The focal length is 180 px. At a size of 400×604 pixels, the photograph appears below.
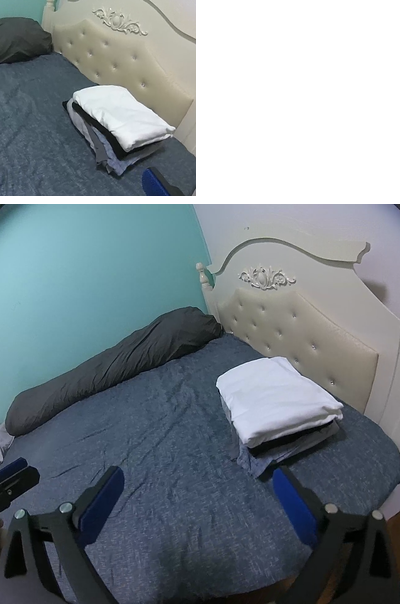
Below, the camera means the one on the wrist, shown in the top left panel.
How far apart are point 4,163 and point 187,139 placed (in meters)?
0.768

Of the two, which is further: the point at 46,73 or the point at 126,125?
the point at 46,73

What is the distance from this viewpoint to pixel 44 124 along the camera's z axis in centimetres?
66.2

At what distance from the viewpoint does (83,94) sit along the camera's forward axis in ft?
2.107

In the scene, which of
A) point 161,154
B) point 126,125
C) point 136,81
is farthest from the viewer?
point 136,81

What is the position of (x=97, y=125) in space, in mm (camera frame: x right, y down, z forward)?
(0, 87, 564)

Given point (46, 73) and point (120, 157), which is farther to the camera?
point (46, 73)

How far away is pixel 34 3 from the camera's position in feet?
3.820

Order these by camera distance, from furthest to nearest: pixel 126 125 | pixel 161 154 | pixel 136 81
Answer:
pixel 136 81 → pixel 161 154 → pixel 126 125

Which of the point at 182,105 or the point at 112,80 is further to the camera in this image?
the point at 112,80

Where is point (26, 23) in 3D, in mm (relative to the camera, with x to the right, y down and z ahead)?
(-454, -511, 1034)

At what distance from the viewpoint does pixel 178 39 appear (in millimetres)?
697

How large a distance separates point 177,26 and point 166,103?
35.7 cm

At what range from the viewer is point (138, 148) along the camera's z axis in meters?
0.527

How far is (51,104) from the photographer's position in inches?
30.46

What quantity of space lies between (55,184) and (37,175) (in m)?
0.061

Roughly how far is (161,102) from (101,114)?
394 mm

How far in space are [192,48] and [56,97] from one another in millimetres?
668

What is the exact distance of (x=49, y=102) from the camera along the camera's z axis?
30.87 inches

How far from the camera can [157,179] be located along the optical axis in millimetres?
100

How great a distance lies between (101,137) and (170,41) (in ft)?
1.740

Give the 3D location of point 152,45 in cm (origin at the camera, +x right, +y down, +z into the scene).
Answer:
(26.2, -25.0, 78.5)

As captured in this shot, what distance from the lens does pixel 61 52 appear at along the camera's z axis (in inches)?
47.41
